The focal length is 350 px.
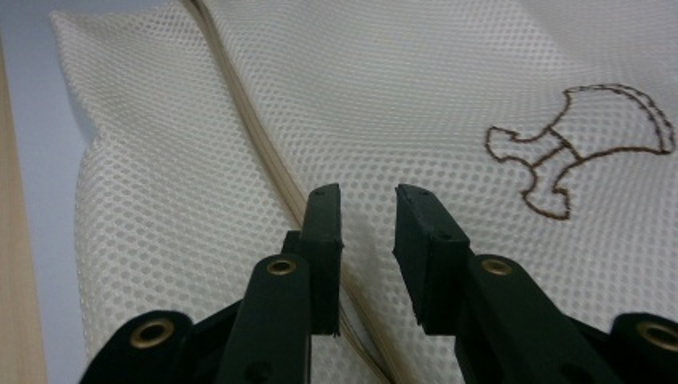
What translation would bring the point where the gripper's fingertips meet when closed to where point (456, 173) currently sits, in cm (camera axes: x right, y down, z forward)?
(3.7, -1.6, 2.3)

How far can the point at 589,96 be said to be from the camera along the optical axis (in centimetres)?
14.8

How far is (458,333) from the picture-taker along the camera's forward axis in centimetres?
7.7

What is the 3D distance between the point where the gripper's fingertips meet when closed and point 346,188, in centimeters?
2.9

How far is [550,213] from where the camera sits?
13.0 cm

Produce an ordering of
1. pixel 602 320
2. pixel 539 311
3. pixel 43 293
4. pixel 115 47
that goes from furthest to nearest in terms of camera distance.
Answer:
pixel 115 47
pixel 43 293
pixel 602 320
pixel 539 311

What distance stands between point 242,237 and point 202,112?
0.231ft

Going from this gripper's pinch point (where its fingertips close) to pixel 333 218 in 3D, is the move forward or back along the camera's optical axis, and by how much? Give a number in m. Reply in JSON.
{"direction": "back", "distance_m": 0.028}

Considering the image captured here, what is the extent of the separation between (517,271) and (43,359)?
0.168m

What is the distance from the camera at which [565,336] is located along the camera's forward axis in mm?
53

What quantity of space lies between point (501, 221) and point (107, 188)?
154mm

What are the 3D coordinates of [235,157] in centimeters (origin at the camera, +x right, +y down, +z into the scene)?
(-4.6, -1.6, 15.6)

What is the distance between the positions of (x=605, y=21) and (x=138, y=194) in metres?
0.255

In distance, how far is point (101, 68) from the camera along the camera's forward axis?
0.176 m

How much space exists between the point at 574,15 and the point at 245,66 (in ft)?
0.614

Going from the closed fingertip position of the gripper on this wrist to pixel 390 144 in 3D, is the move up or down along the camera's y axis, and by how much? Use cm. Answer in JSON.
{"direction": "up", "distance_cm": 2.8}

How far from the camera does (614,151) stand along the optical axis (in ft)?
0.450

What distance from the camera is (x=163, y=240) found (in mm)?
131

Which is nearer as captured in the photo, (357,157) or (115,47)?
(357,157)

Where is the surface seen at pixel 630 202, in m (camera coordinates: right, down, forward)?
(0.113, 0.004, 0.132)

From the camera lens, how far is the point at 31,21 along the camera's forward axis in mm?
215

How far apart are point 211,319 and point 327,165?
0.296ft

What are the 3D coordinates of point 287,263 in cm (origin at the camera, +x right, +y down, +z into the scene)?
(-1.1, 1.5, 7.3)

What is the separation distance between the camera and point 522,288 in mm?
65

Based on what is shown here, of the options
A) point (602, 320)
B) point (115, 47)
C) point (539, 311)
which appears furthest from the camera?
point (115, 47)

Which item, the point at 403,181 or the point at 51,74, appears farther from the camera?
the point at 51,74
